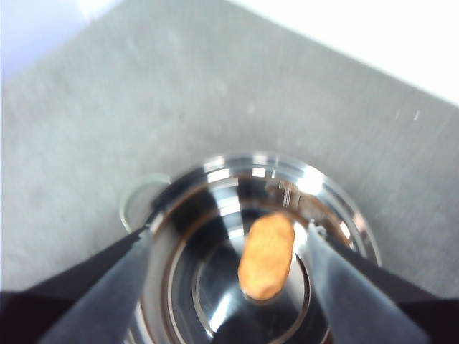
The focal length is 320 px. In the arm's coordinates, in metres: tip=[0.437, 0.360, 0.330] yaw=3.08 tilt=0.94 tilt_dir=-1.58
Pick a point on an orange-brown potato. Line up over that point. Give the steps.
Orange-brown potato: at (267, 256)
Spot straight below the gripper: (249, 322)
Error right in the image: about 0.020 m
Error up in the image: about 0.050 m
Image right, in the arm's axes = (cos(yaw), sin(yaw)) = (cos(3.08), sin(3.08)) = (-0.998, 0.062)
Image up, in the arm's axes = (-sin(yaw), cos(yaw)) = (-0.062, -0.998)
Move = error right * image right + error up * image up = 0.020 * (-0.998, 0.062) + 0.050 * (-0.062, -0.998) = (-0.023, -0.049) m
Target = tip + move = (0.437, 0.360) + (-0.023, -0.049) = (0.414, 0.311) m
Distance to move = sqrt((-0.023)^2 + (-0.049)^2) = 0.054 m
Lined up already (within 0.02 m)? 0.054 >= 0.02, so no
